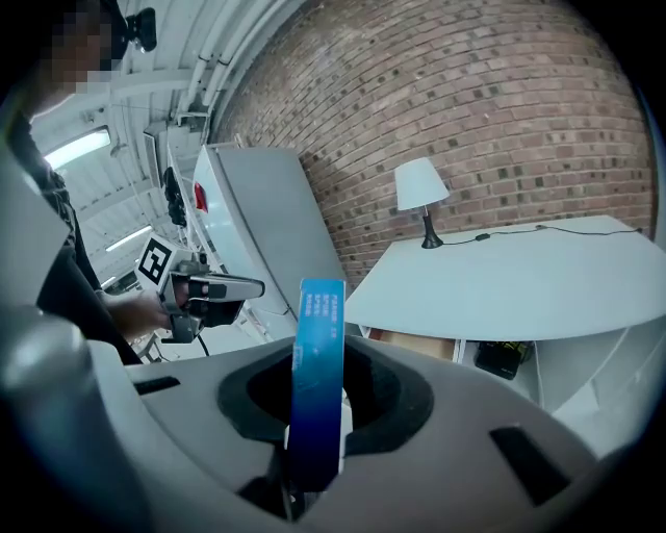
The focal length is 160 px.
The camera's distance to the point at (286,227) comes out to 31.4 in.
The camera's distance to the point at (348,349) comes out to 3.3 in.
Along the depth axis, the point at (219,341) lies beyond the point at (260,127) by 44.4 in.
